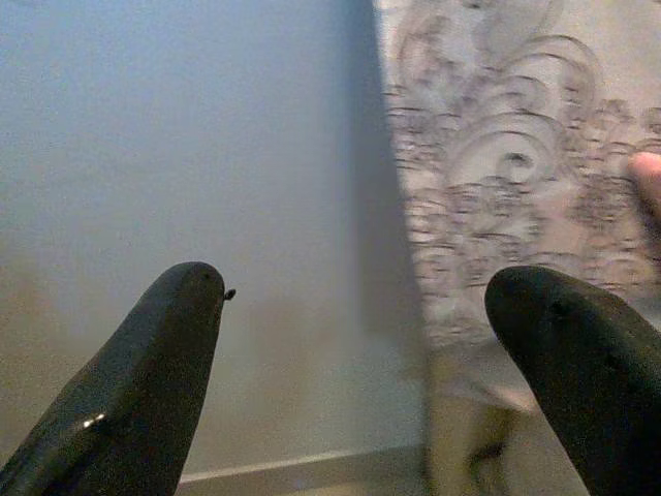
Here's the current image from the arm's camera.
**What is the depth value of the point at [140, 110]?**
16.6 inches

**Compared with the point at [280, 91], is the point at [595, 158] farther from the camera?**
no

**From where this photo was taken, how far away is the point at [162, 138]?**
17.3 inches

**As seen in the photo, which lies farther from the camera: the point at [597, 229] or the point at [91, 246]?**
the point at [91, 246]

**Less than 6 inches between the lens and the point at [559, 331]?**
yes

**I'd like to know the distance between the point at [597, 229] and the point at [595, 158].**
2.0 inches

